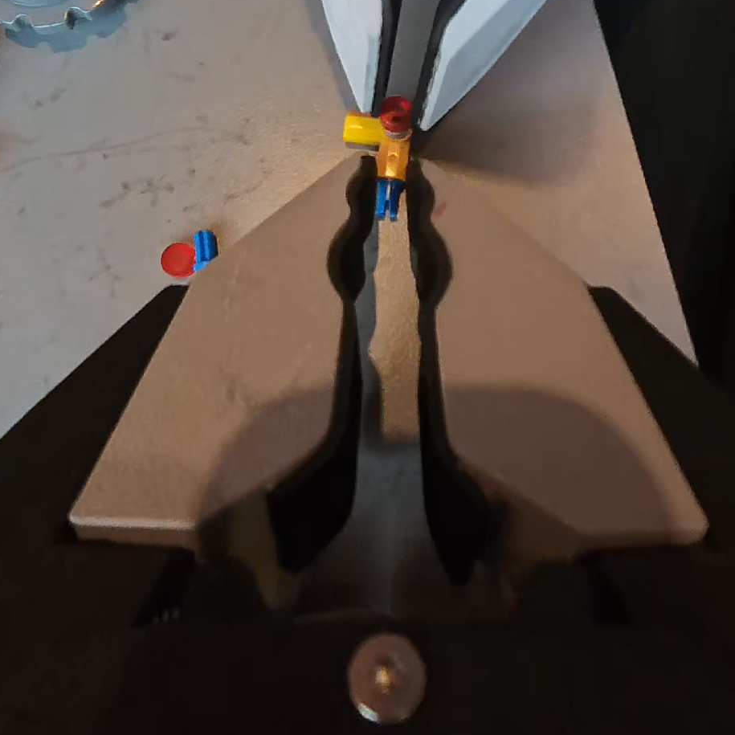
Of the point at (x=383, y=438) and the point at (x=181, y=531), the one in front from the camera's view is the point at (x=181, y=531).
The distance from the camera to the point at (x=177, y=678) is 0.057 m.
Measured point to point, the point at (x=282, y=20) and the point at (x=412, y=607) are 0.138 m apart.
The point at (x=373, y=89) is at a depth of 0.127 m.
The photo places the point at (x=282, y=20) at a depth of 0.148 m.
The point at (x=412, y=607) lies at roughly 0.149 m from the camera.
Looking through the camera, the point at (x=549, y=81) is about 0.147 m away.
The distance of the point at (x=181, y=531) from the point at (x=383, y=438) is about 0.082 m.
